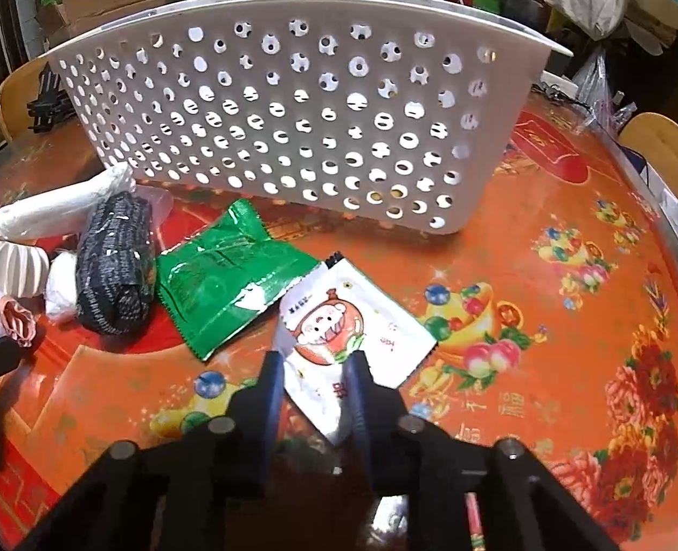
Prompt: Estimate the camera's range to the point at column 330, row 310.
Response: 147 mm

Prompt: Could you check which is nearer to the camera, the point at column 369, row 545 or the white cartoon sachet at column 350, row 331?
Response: the point at column 369, row 545

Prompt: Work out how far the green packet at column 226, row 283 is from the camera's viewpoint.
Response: 144 mm

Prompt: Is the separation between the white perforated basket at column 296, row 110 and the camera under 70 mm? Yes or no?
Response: no

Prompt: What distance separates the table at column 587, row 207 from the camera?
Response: 235 mm

